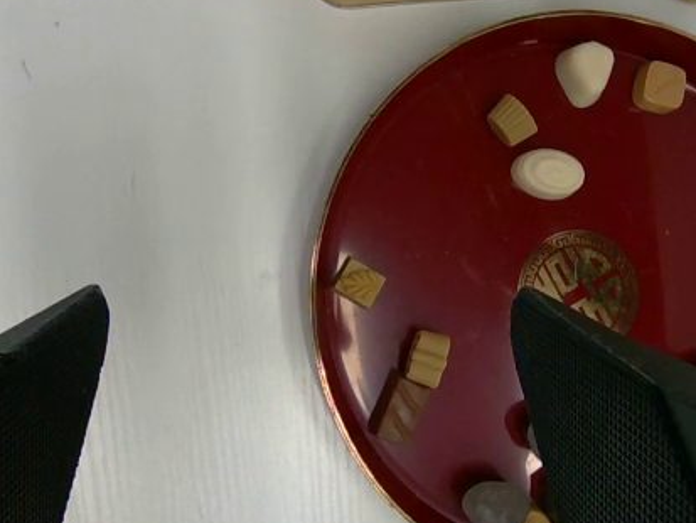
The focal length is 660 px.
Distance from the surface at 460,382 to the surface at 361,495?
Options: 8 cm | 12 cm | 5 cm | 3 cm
8 cm
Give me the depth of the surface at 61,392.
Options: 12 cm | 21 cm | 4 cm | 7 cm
12 cm
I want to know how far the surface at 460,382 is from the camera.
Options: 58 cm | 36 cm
36 cm
